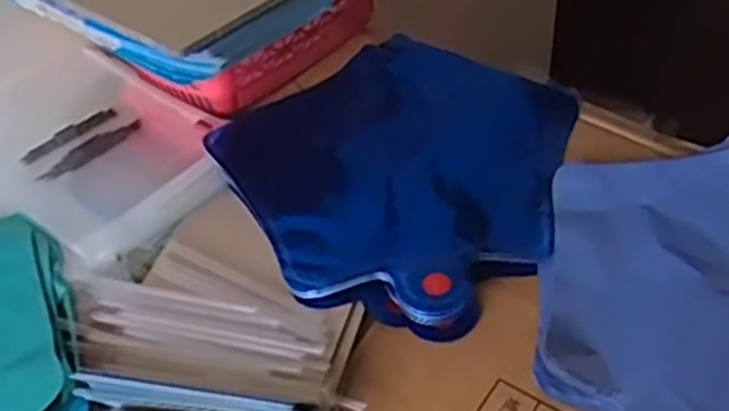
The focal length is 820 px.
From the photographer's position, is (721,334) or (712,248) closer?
(721,334)

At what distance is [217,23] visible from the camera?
51.5 centimetres

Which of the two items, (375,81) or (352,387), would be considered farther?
(375,81)

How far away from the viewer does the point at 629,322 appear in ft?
1.502

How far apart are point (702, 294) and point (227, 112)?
0.361 meters

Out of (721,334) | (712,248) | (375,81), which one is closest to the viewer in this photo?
(721,334)

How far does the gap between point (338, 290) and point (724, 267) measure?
0.241 m

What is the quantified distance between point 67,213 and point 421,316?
244 mm

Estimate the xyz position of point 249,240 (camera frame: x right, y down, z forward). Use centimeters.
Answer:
(-6.8, 2.1, 52.9)

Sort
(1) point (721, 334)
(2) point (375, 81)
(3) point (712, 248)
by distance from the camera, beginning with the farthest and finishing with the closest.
(2) point (375, 81), (3) point (712, 248), (1) point (721, 334)

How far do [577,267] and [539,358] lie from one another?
70 millimetres

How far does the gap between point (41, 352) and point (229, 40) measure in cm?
20.4

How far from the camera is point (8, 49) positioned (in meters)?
0.683

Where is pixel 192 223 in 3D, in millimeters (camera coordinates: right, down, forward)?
(-105, 11, 550)

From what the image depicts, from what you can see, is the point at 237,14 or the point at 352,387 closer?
the point at 352,387

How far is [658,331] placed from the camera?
45.5 centimetres

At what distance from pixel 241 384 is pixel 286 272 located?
7.9 cm

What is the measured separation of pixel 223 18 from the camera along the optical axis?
0.520m

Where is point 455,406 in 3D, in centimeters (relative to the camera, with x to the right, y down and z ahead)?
(5.0, 10.9, 44.7)

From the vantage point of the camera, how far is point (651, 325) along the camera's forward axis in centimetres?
45.7

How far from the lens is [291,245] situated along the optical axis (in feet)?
1.681

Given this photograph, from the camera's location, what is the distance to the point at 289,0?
0.552 m

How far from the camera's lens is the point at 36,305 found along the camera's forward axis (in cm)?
50.9
